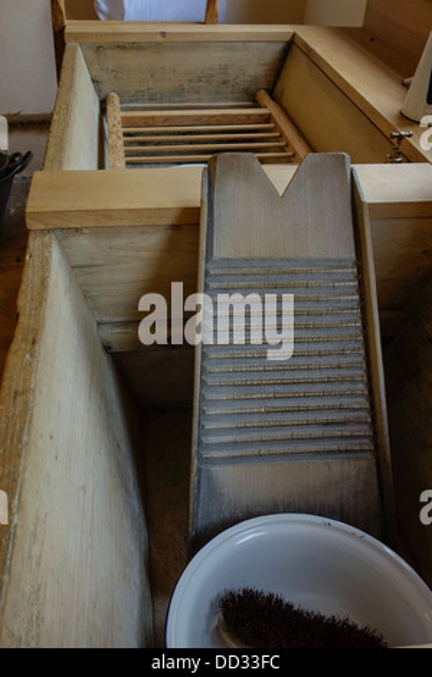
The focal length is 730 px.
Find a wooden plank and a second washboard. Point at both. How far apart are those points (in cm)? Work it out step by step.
Wooden plank: pixel (172, 32), depth ~ 164.8 cm
Second washboard: pixel (324, 373), depth ~ 105.1 cm
Gap across the image ~ 78.5 cm
Depth gap = 164.8 - 105.1 = 59.7 cm
Distance = sqrt(gap across the image**2 + depth gap**2) = sqrt(78.5**2 + 59.7**2) = 98.6 cm
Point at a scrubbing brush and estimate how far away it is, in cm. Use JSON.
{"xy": [287, 624], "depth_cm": 93.8}
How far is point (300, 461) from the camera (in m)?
1.040
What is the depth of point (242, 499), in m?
1.036
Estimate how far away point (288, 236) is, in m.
1.059
